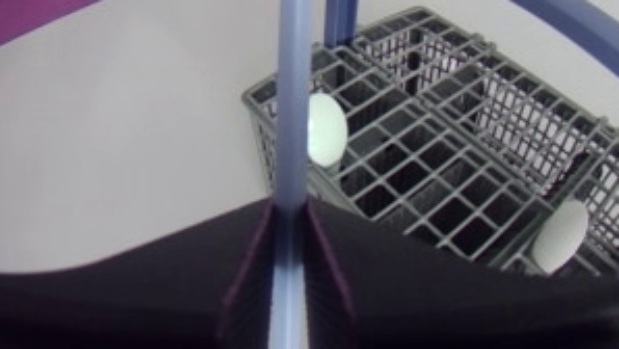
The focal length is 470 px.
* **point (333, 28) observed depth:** 268mm
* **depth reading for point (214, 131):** 410mm
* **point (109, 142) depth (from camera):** 409mm
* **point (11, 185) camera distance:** 379mm
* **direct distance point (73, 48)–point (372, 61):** 407mm
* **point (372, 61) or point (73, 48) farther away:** point (73, 48)
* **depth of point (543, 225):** 199mm
